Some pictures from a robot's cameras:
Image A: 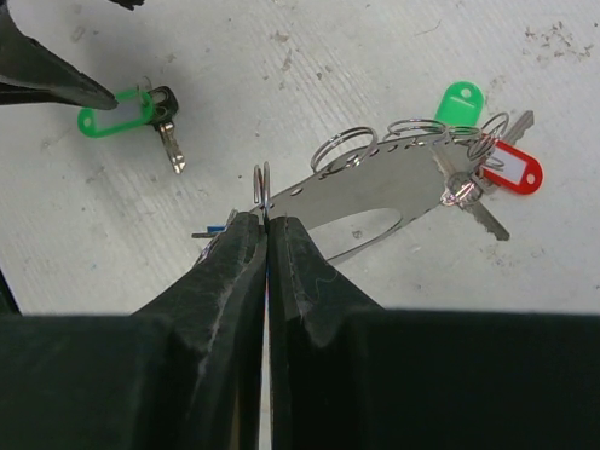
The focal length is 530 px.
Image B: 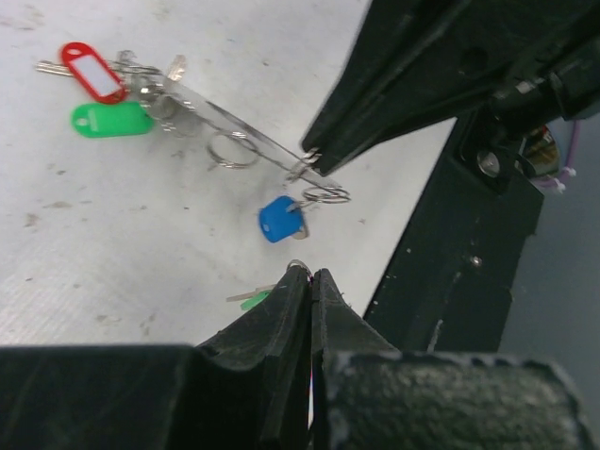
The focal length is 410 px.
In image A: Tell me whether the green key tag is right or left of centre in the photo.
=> Right.
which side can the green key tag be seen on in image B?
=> Left.
